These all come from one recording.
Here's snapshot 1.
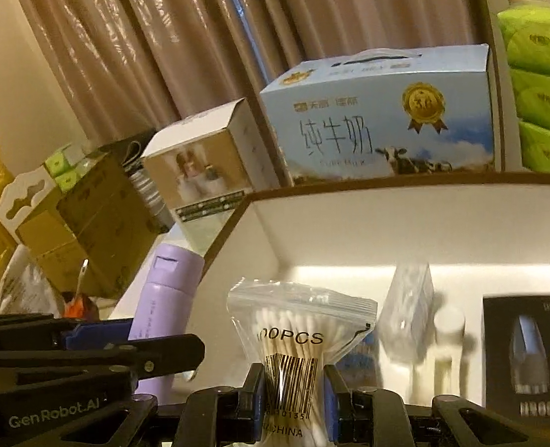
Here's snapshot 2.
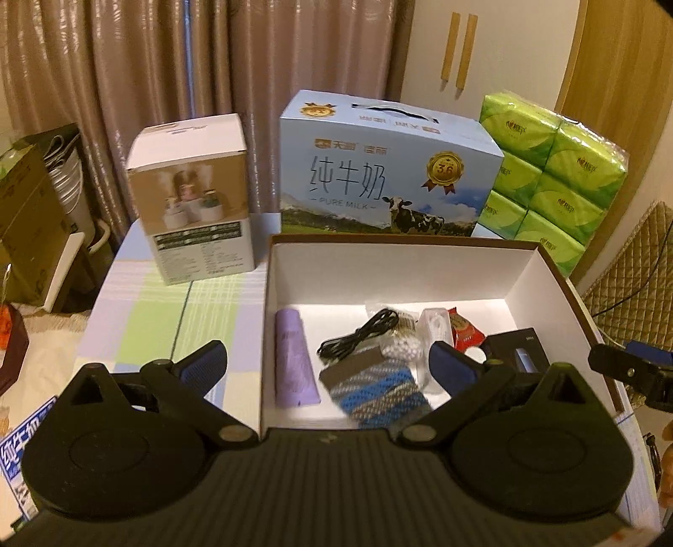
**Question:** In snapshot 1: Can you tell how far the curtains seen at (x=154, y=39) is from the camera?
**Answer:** 132.5 cm

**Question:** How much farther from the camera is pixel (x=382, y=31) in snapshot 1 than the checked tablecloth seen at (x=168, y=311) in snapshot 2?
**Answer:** 72.1 cm

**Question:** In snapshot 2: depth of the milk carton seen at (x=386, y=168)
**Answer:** 35.9 cm

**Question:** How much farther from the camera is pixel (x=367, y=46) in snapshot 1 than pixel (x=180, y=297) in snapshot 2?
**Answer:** 76.8 cm

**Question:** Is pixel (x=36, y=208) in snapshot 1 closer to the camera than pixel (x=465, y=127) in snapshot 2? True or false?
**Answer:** false

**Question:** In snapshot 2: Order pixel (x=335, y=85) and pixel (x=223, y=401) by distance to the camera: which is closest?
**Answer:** pixel (x=223, y=401)

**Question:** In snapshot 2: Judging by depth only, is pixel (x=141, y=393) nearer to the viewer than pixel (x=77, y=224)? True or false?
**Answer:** true

